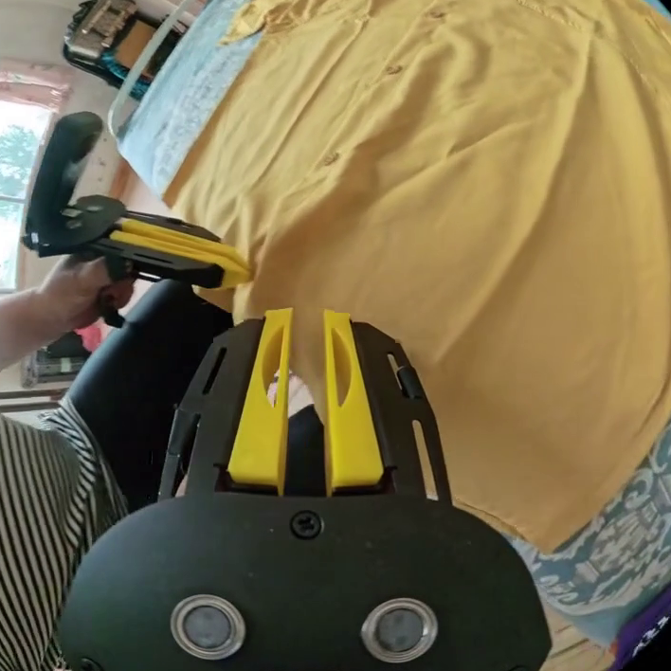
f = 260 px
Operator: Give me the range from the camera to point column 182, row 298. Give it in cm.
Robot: around 34.0 cm
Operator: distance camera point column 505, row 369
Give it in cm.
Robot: around 17.6 cm
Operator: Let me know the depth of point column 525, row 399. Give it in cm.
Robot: around 16.8 cm
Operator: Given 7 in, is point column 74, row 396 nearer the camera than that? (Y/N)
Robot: N
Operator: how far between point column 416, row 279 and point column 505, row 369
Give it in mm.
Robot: around 99 mm
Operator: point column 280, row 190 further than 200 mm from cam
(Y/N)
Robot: Y
